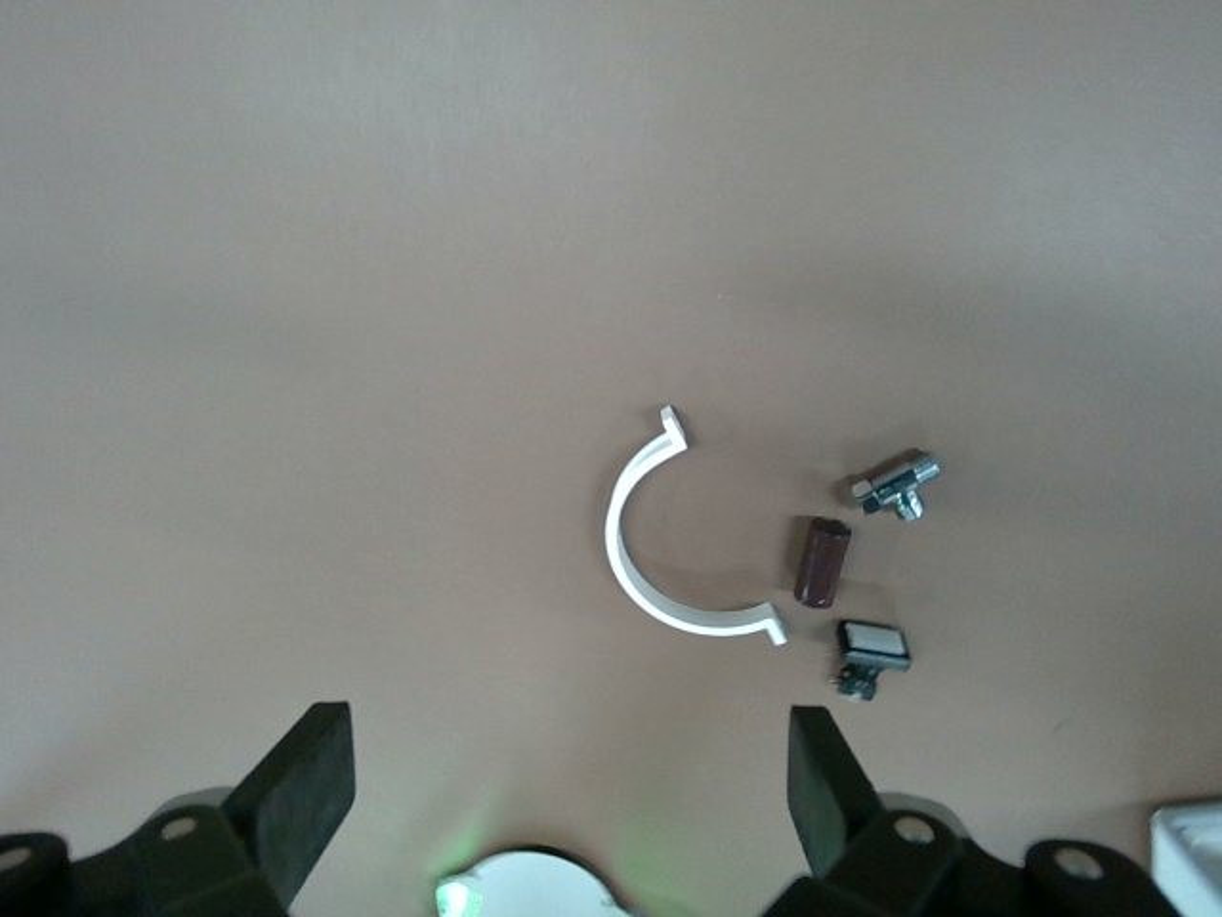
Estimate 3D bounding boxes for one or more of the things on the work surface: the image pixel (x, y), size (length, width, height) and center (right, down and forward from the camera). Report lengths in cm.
metal pipe fitting: [892, 486]; [5.7, 4.0, 1.8]; [20.4, 2.2, 51.9] cm
dark brown cylinder: [827, 541]; [6.4, 2.9, 2.3]; [15.3, 7.4, 54.1] cm

